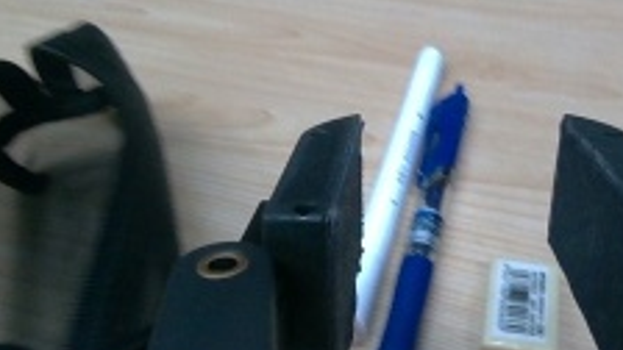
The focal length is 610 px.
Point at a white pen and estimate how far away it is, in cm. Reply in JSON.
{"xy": [401, 154], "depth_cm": 23.5}
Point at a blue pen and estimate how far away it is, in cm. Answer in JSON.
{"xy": [446, 118], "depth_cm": 25.1}
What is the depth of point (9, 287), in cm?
21.5
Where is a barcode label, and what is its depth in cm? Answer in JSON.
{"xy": [521, 320], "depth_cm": 18.1}
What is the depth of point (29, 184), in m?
0.25
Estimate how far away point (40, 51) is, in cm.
21.6
